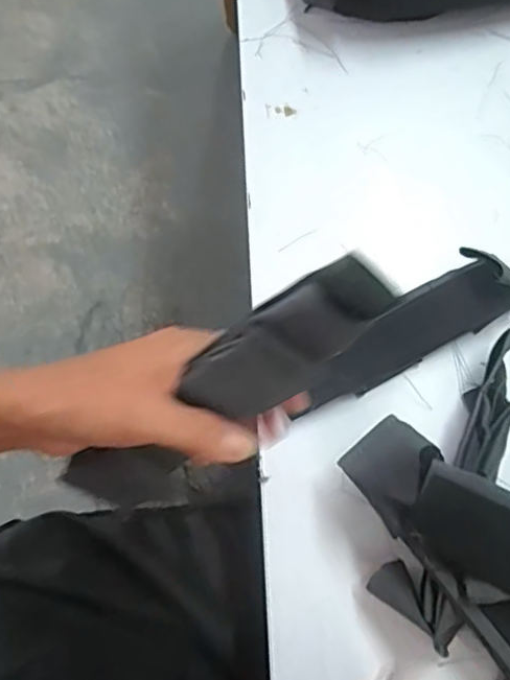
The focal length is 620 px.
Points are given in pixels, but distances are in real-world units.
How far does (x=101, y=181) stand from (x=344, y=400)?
3.970 feet

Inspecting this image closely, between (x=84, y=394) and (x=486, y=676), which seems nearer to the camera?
(x=84, y=394)

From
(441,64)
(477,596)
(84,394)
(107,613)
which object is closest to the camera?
(84,394)

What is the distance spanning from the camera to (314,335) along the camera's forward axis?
27.6 centimetres

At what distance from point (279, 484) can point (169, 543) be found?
5.55 inches

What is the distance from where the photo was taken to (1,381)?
289 millimetres

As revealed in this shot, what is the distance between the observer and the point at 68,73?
1652 mm

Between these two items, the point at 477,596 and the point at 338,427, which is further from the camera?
the point at 338,427

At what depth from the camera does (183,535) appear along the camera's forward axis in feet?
1.720

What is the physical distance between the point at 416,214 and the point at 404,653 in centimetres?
30.7

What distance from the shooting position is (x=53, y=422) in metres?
0.285

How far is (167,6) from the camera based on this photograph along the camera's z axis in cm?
167.3

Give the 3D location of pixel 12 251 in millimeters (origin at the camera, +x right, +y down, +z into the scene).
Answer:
(-574, -215, 1467)

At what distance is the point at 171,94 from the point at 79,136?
10.15 inches

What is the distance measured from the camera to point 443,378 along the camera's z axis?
1.444 feet

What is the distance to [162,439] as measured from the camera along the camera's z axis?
28.4cm

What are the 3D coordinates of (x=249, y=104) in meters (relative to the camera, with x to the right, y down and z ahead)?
(-0.005, -0.209, 0.528)

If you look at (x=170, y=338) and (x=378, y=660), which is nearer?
(x=170, y=338)

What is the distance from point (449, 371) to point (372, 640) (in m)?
0.176

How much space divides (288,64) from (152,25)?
1.326m

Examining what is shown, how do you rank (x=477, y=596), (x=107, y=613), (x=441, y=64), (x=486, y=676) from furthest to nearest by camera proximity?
(x=441, y=64)
(x=107, y=613)
(x=486, y=676)
(x=477, y=596)

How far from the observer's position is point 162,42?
162.0 centimetres

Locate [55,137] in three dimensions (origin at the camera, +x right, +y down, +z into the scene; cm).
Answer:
(-51.4, -52.5, 155.8)
